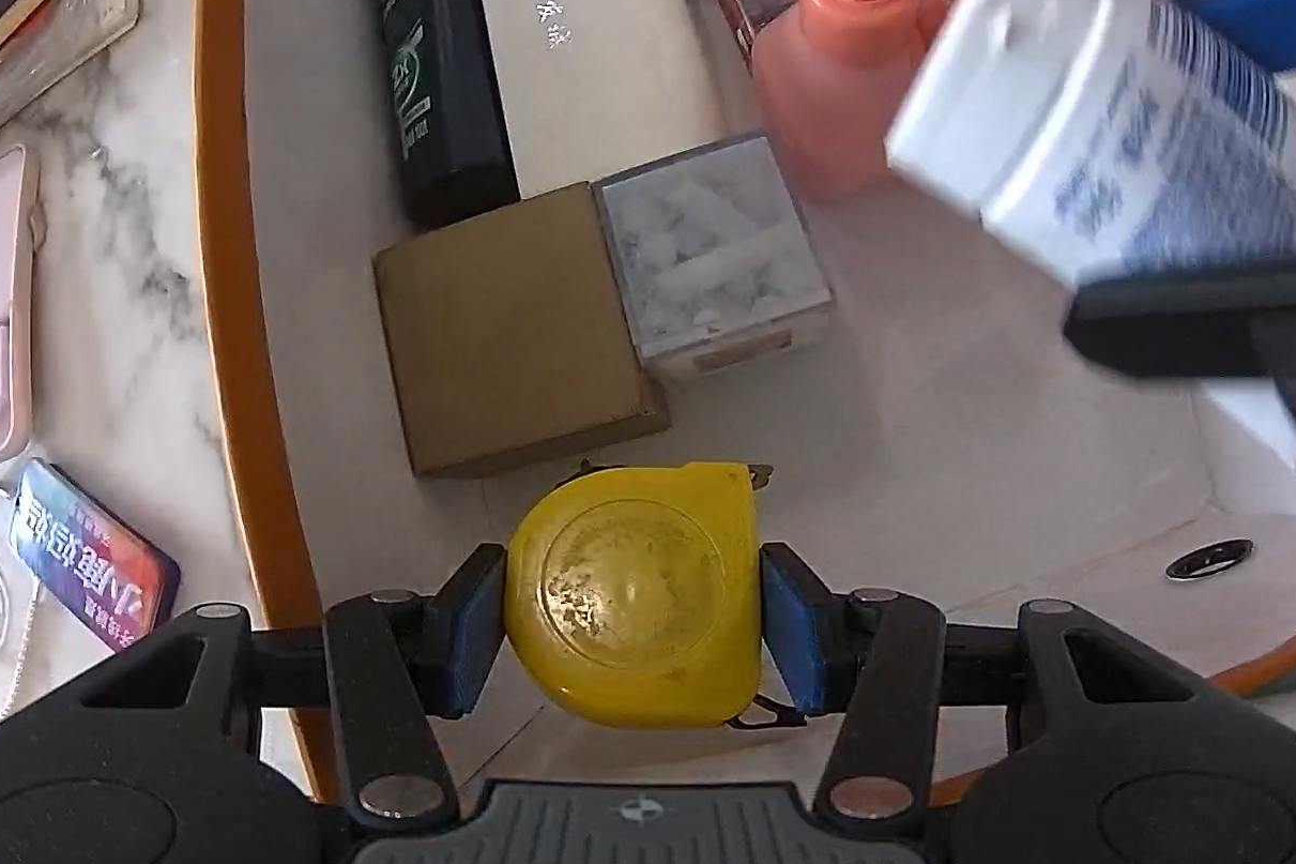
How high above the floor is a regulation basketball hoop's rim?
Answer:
A regulation basketball rim is 10 feet, or about 3.05 metres, above the floor.
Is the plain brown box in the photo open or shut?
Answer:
The brown box looks shut.
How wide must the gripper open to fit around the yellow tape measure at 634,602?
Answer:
42 mm
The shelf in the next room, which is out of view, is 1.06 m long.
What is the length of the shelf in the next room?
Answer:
The shelf in the next room is 1.06 m long.
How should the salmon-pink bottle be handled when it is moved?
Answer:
Grip it gently around its body and keep it upright in case there is liquid inside.
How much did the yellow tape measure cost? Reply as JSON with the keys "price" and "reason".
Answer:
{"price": null, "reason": "The photo doesn't show what the tape measure cost, so I can't tell."}
